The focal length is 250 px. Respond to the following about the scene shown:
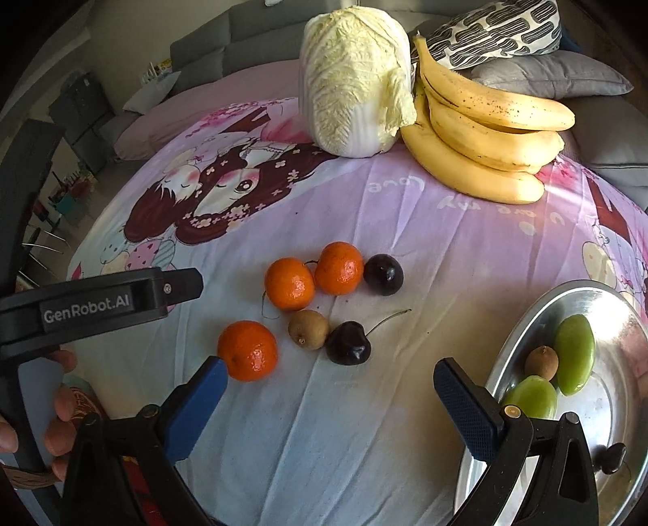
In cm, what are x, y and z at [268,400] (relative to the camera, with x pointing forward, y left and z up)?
(14.9, 4.0, -7.6)

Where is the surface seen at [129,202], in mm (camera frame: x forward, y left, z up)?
(314, 348, 146)

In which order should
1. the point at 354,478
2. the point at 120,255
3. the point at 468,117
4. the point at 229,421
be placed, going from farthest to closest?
the point at 120,255
the point at 468,117
the point at 229,421
the point at 354,478

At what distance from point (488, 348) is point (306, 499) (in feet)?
0.500

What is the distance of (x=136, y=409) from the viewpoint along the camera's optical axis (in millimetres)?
154

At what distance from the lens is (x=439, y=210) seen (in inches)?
7.75

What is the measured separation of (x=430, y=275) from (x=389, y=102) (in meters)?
0.142

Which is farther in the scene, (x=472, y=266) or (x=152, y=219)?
(x=152, y=219)

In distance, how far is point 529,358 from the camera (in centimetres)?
11.8

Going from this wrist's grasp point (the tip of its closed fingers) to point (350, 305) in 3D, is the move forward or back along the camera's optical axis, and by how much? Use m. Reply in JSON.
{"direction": "forward", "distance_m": 0.044}

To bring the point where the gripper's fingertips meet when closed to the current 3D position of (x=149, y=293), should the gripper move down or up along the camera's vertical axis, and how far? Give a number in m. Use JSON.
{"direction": "up", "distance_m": 0.034}

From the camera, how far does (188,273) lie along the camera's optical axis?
0.129 m

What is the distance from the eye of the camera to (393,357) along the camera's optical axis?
0.490ft

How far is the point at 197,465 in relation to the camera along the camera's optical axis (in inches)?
5.05

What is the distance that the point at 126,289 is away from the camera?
0.072 m

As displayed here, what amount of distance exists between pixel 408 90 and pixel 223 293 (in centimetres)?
22.7

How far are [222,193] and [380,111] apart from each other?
0.200 metres

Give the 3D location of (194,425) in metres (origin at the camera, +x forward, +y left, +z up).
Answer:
(0.071, 0.049, -0.052)

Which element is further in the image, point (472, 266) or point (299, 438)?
point (472, 266)

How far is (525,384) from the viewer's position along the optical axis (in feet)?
0.336

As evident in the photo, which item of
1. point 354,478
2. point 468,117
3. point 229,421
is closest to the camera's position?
point 354,478

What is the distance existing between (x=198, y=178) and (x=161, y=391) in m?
0.274

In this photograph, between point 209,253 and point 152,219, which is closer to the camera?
point 209,253

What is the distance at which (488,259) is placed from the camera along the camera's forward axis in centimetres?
16.6

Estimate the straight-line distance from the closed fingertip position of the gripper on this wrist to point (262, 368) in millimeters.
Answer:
46

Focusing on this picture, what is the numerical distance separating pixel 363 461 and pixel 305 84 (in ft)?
0.978

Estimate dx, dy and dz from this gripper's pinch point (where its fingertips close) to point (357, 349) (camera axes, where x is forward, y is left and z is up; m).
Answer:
(0.013, -0.016, -0.001)
